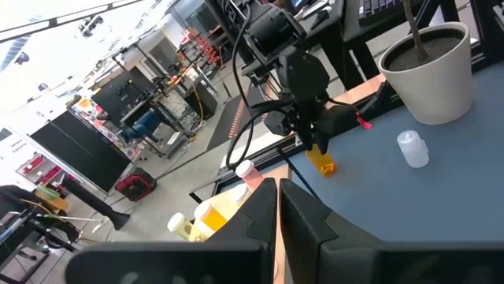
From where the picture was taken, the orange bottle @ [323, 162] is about 53.5 cm away.
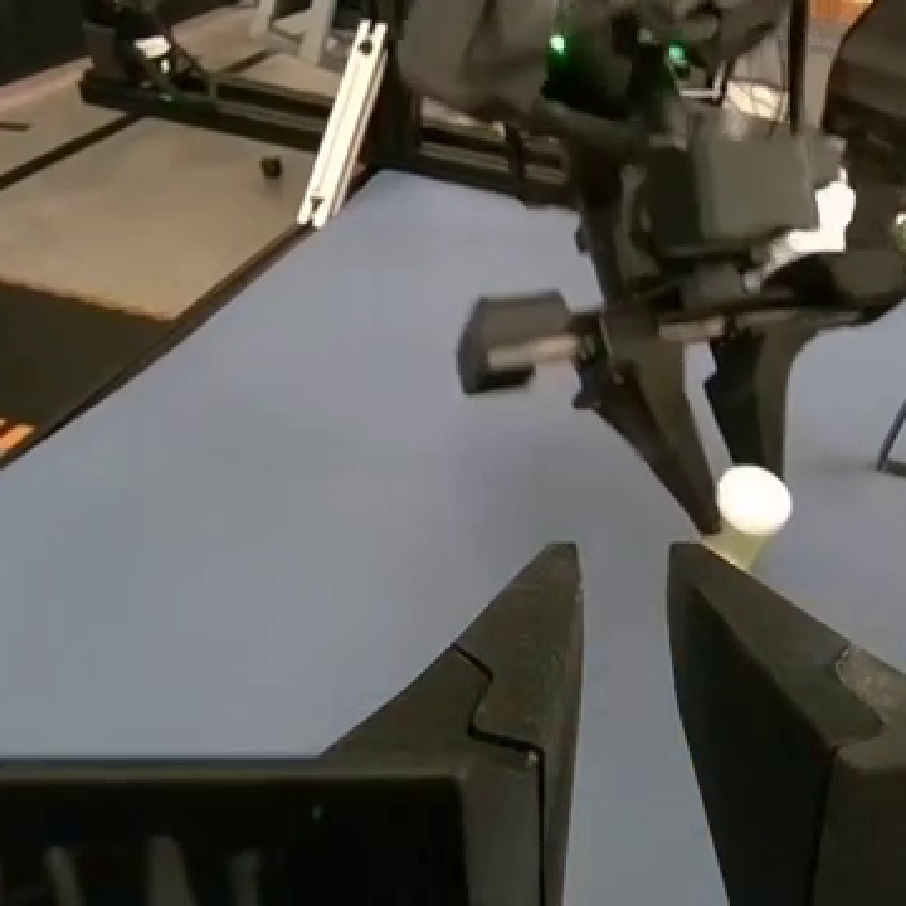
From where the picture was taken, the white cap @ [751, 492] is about 30.2 cm away.
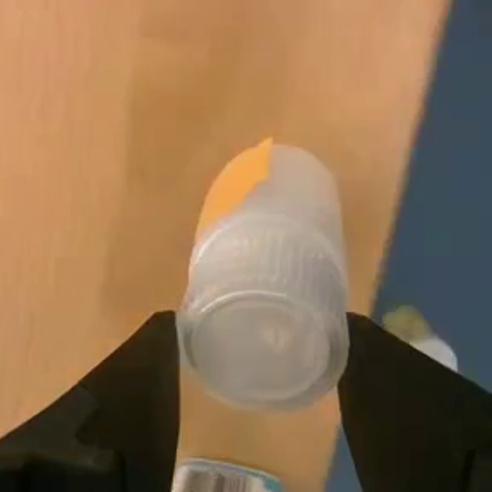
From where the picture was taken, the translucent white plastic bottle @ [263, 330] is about 10.1 cm away.
